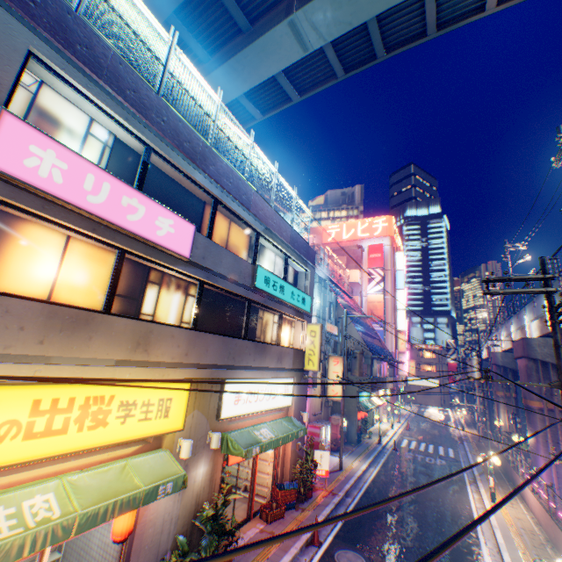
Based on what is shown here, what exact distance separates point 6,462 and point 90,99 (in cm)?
733

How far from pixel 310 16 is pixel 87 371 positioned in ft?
60.3

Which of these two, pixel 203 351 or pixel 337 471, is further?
pixel 337 471

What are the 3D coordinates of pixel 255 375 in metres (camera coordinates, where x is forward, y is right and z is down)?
(11.23, -1.00, 3.77)

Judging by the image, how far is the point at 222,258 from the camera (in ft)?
32.2

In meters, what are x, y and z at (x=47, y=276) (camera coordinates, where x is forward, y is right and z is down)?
(5.86, -4.86, -0.10)

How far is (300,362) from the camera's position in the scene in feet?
48.9

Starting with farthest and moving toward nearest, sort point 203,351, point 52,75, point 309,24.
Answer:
1. point 309,24
2. point 203,351
3. point 52,75

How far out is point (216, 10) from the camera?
15.8m

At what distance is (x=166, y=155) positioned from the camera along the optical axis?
795 cm

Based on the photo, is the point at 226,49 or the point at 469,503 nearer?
the point at 469,503

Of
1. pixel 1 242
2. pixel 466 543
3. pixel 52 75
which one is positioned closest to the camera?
pixel 1 242

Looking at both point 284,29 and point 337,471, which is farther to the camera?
point 337,471

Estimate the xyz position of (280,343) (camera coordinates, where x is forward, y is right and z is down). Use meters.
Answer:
(14.37, -0.02, 3.21)

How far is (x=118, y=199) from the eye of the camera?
6.49 meters

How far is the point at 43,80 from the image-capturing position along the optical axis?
235 inches

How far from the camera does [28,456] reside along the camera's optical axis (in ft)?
16.6

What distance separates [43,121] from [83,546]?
1060 centimetres

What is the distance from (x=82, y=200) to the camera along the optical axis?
582 centimetres

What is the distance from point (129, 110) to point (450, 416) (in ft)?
187

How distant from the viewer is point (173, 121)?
321 inches

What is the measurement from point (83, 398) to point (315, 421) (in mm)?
17969

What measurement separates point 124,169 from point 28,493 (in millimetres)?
7197
